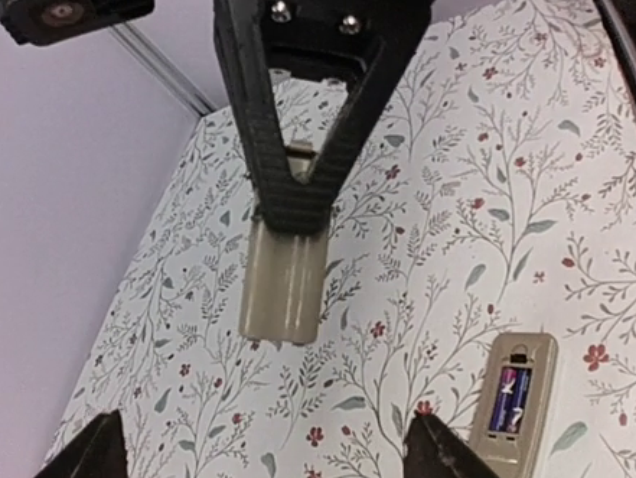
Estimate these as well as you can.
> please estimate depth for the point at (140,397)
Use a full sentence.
The camera is separated from the point at (140,397) by 543 millimetres.
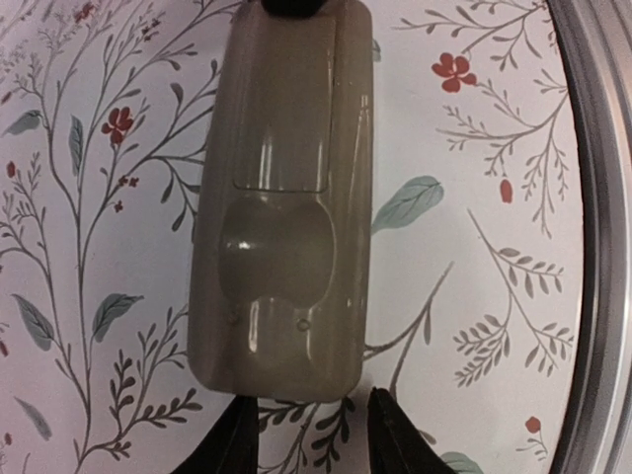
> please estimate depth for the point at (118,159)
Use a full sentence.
The camera is separated from the point at (118,159) by 110 millimetres.
